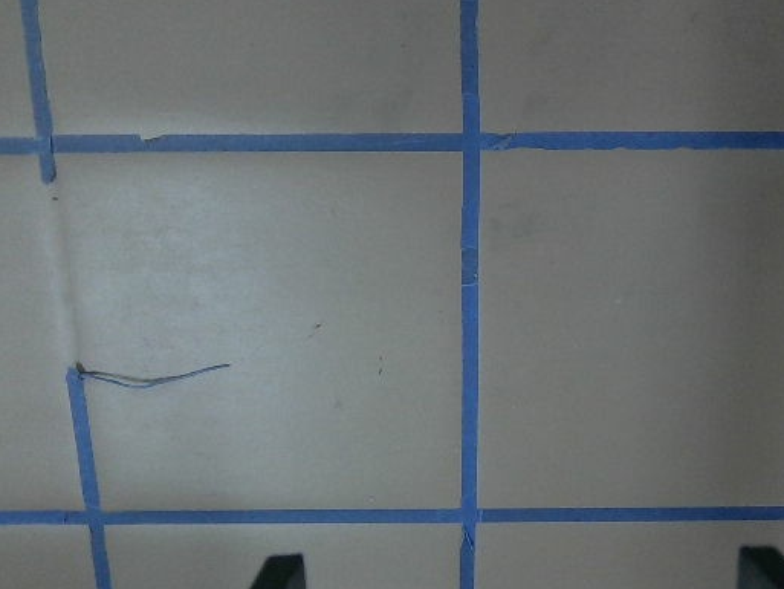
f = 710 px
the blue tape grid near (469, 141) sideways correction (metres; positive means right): -0.010
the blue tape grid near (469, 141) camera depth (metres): 0.413
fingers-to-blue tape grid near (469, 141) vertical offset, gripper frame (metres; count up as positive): 0.127
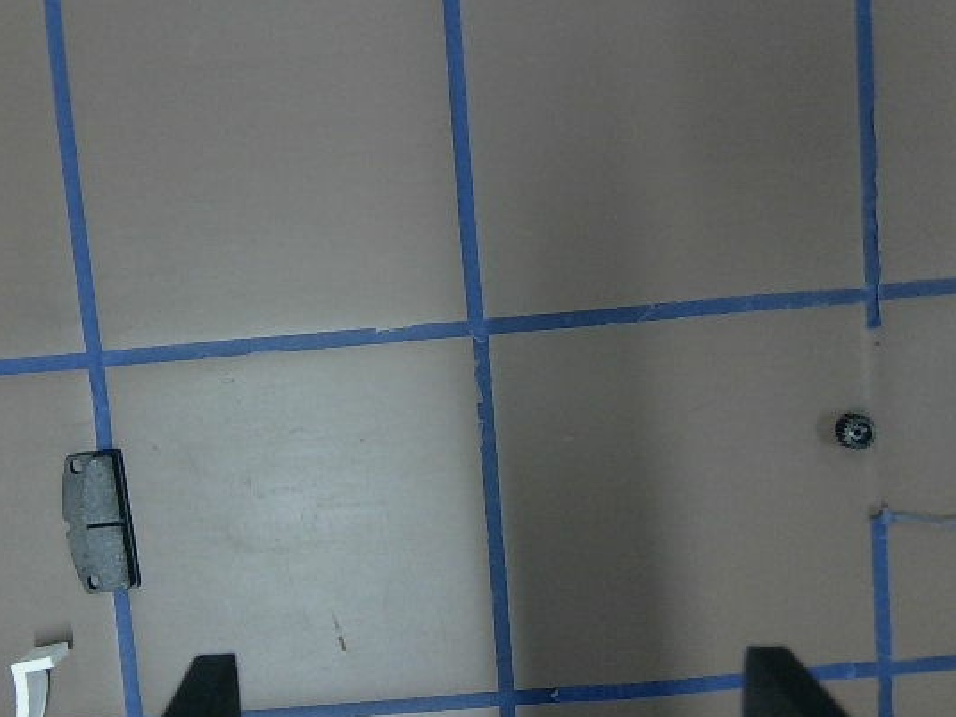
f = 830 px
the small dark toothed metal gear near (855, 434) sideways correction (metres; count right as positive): 0.253
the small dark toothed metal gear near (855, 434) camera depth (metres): 0.512
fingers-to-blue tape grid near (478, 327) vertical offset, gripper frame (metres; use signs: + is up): 0.044
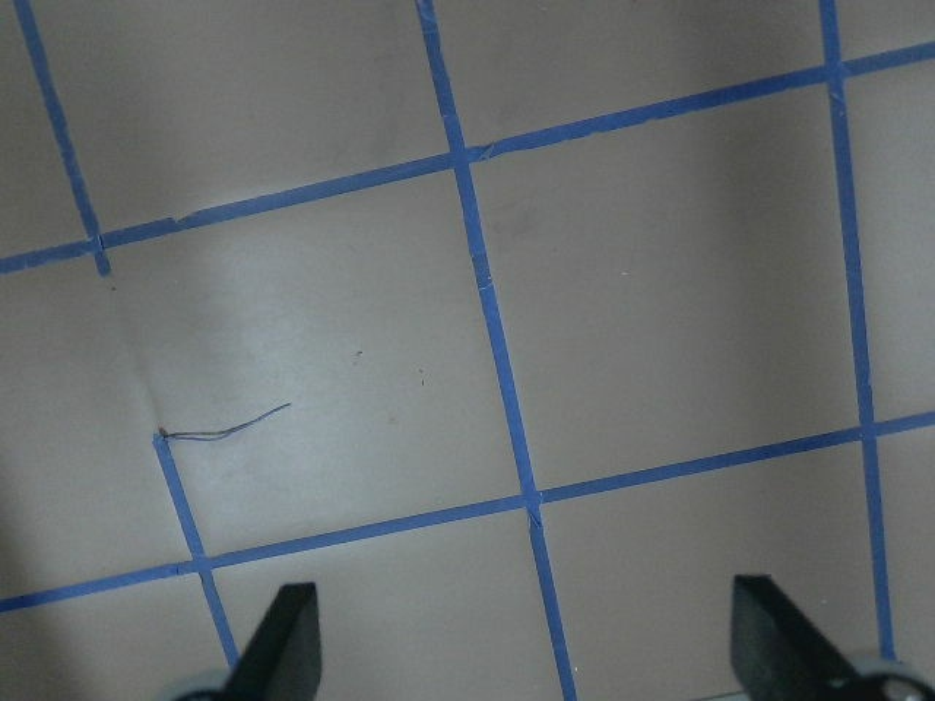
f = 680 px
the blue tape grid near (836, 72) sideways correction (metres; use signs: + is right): 0.215
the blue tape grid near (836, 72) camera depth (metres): 0.421
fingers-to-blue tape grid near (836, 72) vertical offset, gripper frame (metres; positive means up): 0.201
